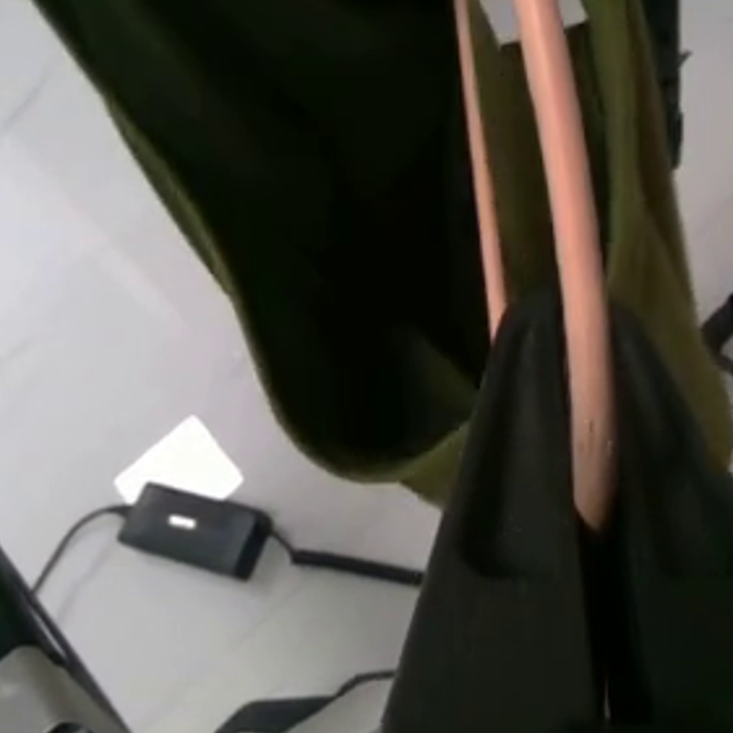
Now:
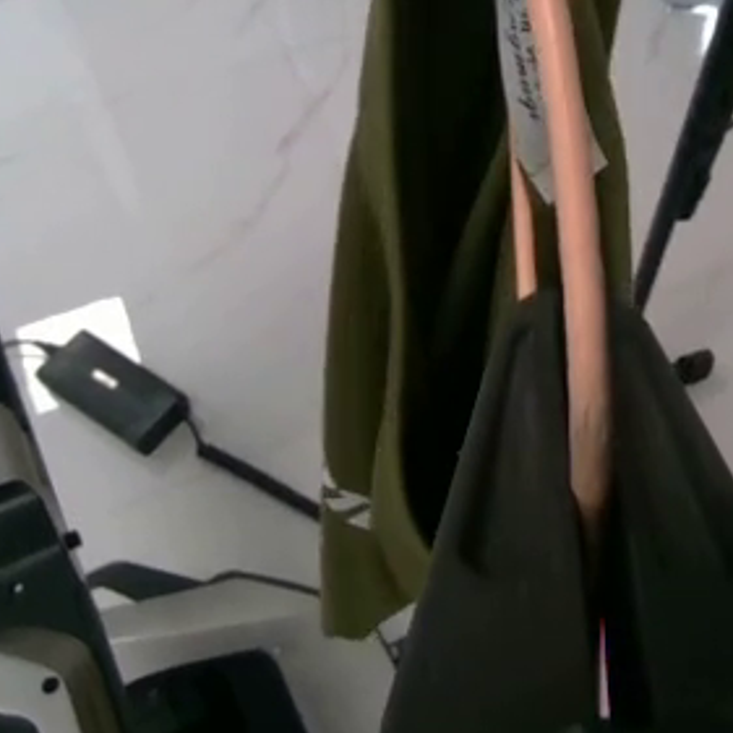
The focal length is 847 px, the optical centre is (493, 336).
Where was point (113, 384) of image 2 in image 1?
[191, 524]
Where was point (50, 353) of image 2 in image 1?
[125, 515]
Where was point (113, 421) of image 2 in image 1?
[203, 558]
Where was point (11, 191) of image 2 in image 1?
[40, 373]
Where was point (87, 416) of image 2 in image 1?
[178, 561]
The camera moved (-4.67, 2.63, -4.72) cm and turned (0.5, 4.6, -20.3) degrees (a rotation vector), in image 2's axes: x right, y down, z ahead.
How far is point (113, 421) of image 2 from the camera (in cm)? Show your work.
In image 1: (203, 558)
Lens distortion: small
Without the rotation = (203, 558) rotated by (-0.5, -4.6, 20.3) degrees = (62, 443)
Parallax in x = 62 - 113 = -51 px
Pixels from centre = 62 - 493 = -431 px
Depth = (focal length × move right - pixels from centre × move ahead) / parallax = (847 × (-4.67) - (-431) × (-4.72)) / (-51) = (-3955.49 - 2034.32) / (-51) = -5989.81 / (-51) = 117.4 cm
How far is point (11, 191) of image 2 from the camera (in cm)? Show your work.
In image 1: (40, 373)
Lens distortion: small
Without the rotation = (40, 373) rotated by (-0.5, -4.6, 20.3) degrees = (-35, 203)
Parallax in x = -35 - 11 = -46 px
Pixels from centre = -35 - 493 = -528 px
Depth = (focal length × move right - pixels from centre × move ahead) / parallax = (847 × (-4.67) - (-528) × (-4.72)) / (-46) = (-3955.49 - 2492.16) / (-46) = -6447.65 / (-46) = 140.2 cm
